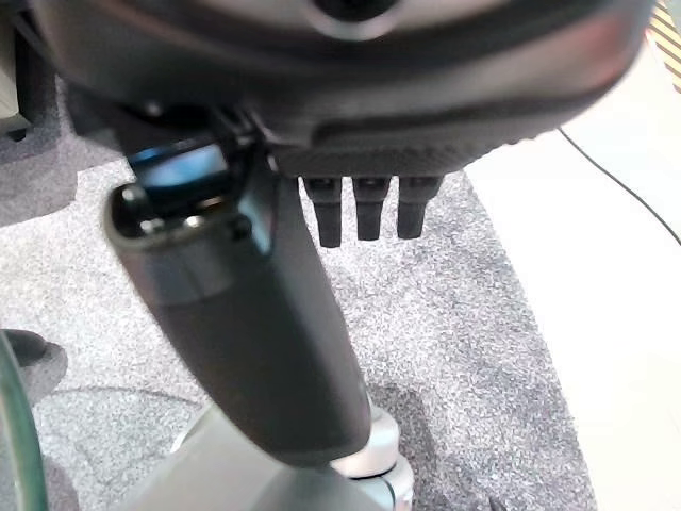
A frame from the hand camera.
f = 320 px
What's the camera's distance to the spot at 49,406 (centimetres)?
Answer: 42.0
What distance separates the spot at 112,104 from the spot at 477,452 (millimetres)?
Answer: 520
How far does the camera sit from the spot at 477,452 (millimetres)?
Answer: 428
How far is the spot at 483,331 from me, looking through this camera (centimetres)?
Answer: 47.4
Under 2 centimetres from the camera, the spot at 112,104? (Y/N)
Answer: N
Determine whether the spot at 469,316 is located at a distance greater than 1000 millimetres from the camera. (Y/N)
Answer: N
